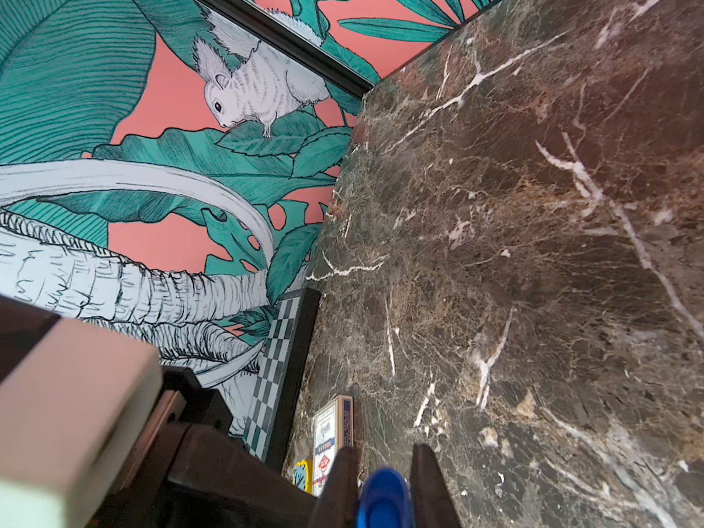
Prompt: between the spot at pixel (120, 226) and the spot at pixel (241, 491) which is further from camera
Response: The spot at pixel (120, 226).

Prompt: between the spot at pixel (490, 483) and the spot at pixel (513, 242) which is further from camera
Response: The spot at pixel (513, 242).

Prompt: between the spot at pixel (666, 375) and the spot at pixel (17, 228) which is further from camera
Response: The spot at pixel (17, 228).

